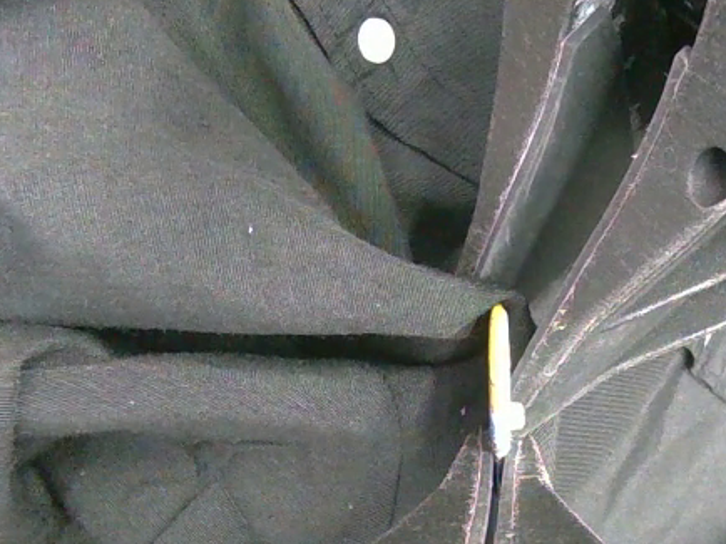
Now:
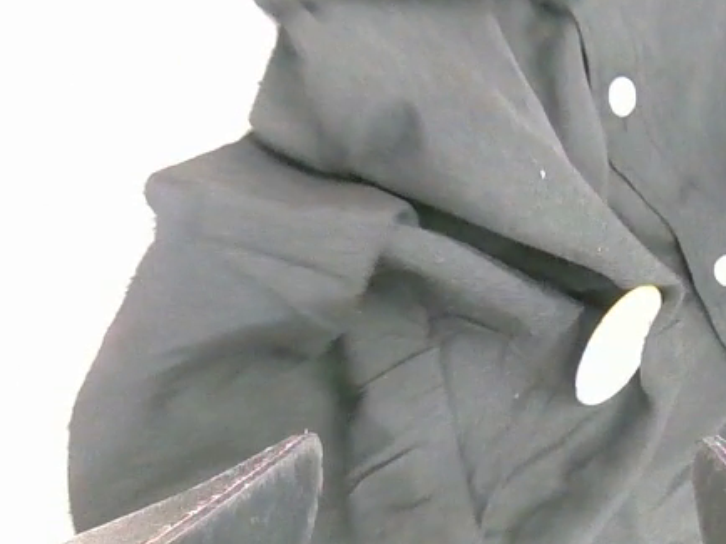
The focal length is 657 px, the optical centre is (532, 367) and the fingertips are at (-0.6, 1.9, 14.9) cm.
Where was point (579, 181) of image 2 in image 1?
[310, 217]
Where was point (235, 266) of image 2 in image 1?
out of view
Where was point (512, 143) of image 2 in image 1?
[187, 201]
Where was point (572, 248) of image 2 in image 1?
[339, 318]
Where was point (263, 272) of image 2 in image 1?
out of view
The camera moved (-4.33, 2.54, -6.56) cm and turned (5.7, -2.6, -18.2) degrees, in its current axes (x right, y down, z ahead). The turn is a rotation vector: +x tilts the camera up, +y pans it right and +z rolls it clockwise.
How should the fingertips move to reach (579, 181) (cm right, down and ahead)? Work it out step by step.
Same point in image 1: (310, 217)
Lens distortion: small
Corrected for the turn = (310, 217) rotated by (-5.7, 2.6, 18.2) degrees = (392, 230)
Shift in x = 392 - 579 = -187 px
Pixels from centre = 392 - 532 = -140 px
Depth = (focal length * move right - pixels from centre * move ahead) / shift = (657 * (-4.33) - (-140) * (-6.56)) / (-187) = (-2844.81 - 918.4) / (-187) = -3763.21 / (-187) = 20.1 cm
Right of the camera = (x - centre x) * depth / focal length = (579 - 532) * 20.1 / 657 = 1.4 cm
Down from the camera = (y - centre y) * depth / focal length = (181 - 367) * 20.1 / 657 = -5.7 cm
From the fingertips = (right, down, depth) - fingertips = (1.4, -5.7, 20.1) - (-0.6, 1.9, 14.9) = (2.0, -7.6, 5.2) cm
Would the fingertips close on that exact spot? no
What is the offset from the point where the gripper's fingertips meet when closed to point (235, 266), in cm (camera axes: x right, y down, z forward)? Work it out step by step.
Same point in image 1: out of view, so can't triangulate
Depth by eye ≈ 16.3 cm
Right of the camera = (x - centre x) * depth / focal length = (235 - 532) * 16.3 / 657 = -7.4 cm
Down from the camera = (y - centre y) * depth / focal length = (266 - 367) * 16.3 / 657 = -2.5 cm
From the fingertips = (right, down, depth) - fingertips = (-7.4, -2.5, 16.3) - (-0.6, 1.9, 14.9) = (-6.8, -4.4, 1.4) cm
Would the fingertips close on that exact spot? no
